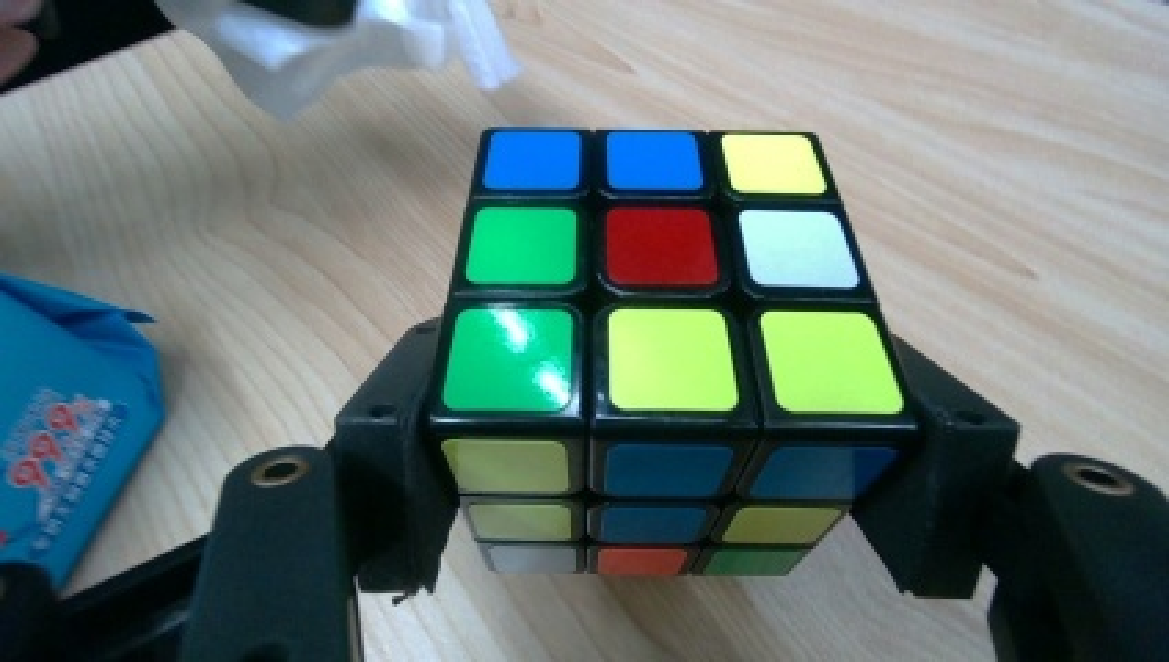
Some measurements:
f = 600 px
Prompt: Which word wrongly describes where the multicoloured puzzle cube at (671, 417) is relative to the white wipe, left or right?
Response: left

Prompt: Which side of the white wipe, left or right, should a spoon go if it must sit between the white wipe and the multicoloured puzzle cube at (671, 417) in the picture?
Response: right

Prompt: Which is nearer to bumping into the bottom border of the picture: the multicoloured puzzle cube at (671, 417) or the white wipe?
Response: the multicoloured puzzle cube

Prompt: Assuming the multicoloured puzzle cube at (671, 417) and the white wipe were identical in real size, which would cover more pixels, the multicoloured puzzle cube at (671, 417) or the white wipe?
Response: the multicoloured puzzle cube

